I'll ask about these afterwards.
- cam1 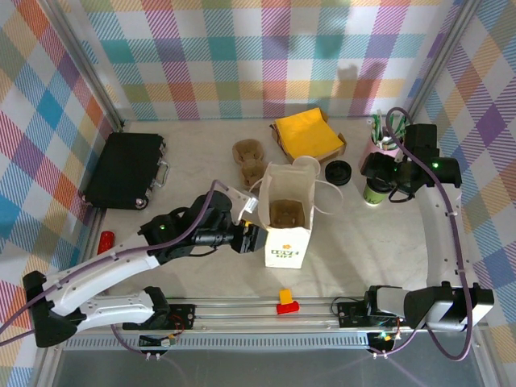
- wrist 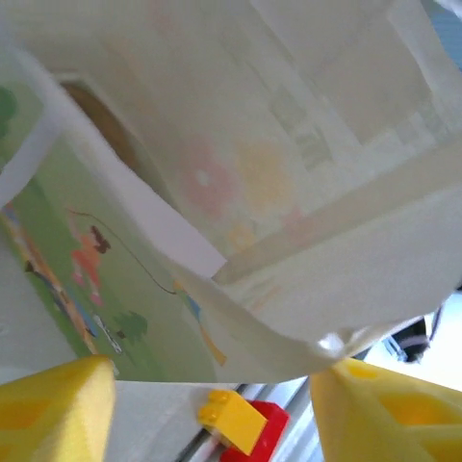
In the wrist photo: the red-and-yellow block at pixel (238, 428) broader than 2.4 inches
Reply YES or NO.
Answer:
NO
